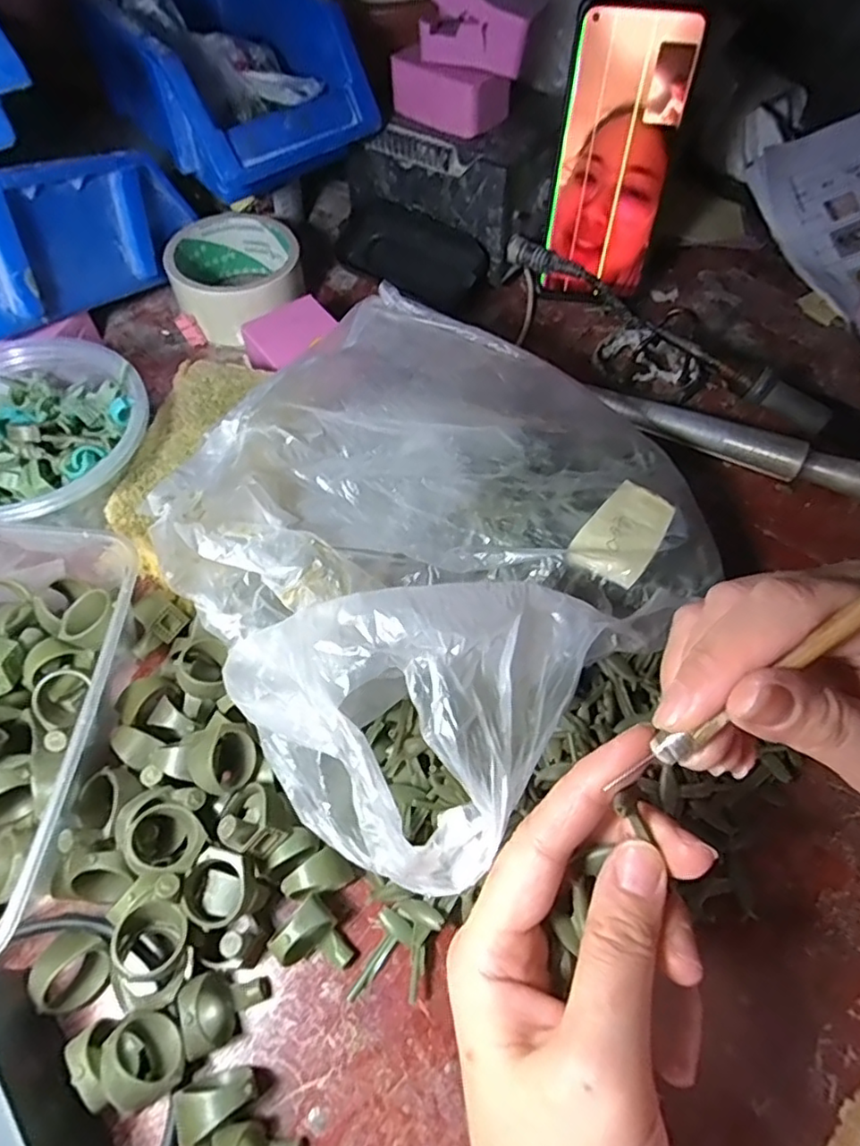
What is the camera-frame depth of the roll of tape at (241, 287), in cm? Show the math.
Opposite edges: (183, 314), (287, 226)
Actual span parallel to the image plane ≈ 9.4 cm
Span in pixels = sqrt((287 - 183)^2 + (314 - 226)^2) = 136 px
Focal length ≈ 610 px
Distance = focal length * actual span / span in pixels = 610 * 9.4 / 136 = 42.2 cm
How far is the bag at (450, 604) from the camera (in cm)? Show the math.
Opposite edges: (631, 422), (307, 827)
Actual span parallel to the image plane ≈ 23.3 cm
Span in pixels = sqrt((631 - 307)^2 + (827 - 422)^2) = 519 px
Distance = focal length * actual span / span in pixels = 610 * 23.3 / 519 = 27.4 cm
